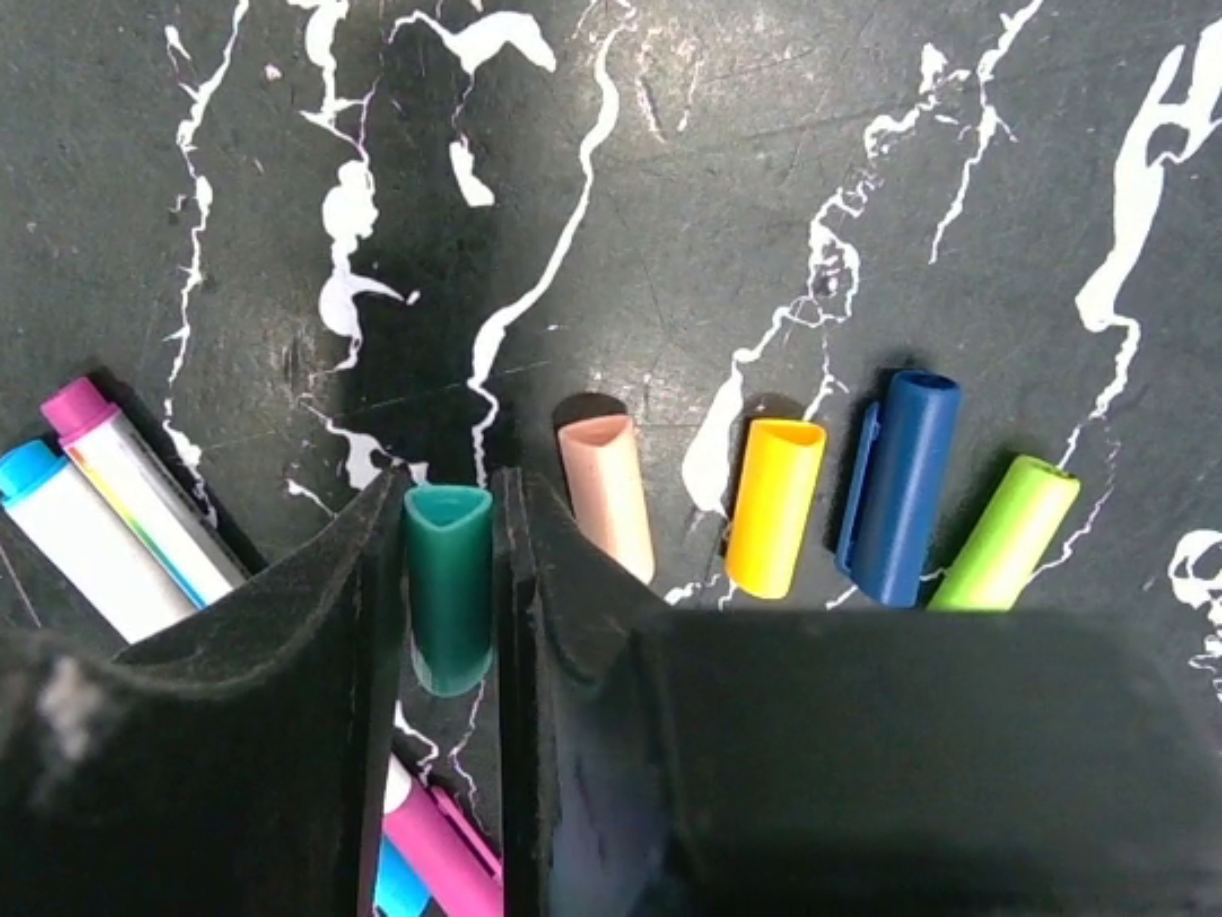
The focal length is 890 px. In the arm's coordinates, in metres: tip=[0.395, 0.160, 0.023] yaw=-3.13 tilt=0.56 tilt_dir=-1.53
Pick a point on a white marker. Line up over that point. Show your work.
White marker: at (50, 500)
Going straight down, the gripper lands at: (452, 483)
Error right in the picture ≈ -0.066 m
Error up in the picture ≈ -0.002 m
Picture right, in the arm's axes = (cos(yaw), sin(yaw)) = (cos(-3.13), sin(-3.13)) = (-1.000, -0.012)
Picture up, in the arm's axes = (-sin(yaw), cos(yaw)) = (0.012, -1.000)
Move = error right × picture right + error up × picture up = -0.066 × (-1.000, -0.012) + (-0.002) × (0.012, -1.000) = (0.066, 0.003) m
Goal = tip + move = (0.395, 0.160) + (0.066, 0.003) = (0.461, 0.163) m
Distance to move = √(0.066² + 0.003²) = 0.066 m
Lined up before moving (within 0.02 m)? 0.066 ≥ 0.02, so no
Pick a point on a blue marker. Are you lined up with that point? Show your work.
Blue marker: at (893, 500)
Going straight down, the gripper lands at: (452, 483)
Error right in the picture ≈ 0.076 m
Error up in the picture ≈ -0.003 m
Picture right, in the arm's axes = (cos(yaw), sin(yaw)) = (cos(-3.13), sin(-3.13)) = (-1.000, -0.012)
Picture up, in the arm's axes = (-sin(yaw), cos(yaw)) = (0.012, -1.000)
Move = error right × picture right + error up × picture up = 0.076 × (-1.000, -0.012) + (-0.003) × (0.012, -1.000) = (-0.076, 0.002) m
Goal = tip + move = (0.395, 0.160) + (-0.076, 0.002) = (0.319, 0.162) m
Distance to move = √((-0.076)² + 0.002²) = 0.076 m
Lined up (within 0.02 m)? 0.076 ≥ 0.02, so no
